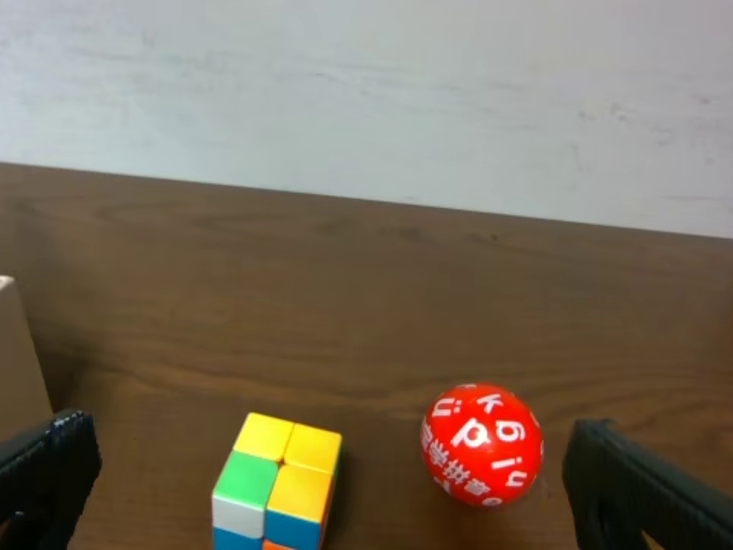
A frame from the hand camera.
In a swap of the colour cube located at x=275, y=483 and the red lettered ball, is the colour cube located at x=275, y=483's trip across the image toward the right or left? right
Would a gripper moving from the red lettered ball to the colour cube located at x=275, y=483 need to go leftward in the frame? yes
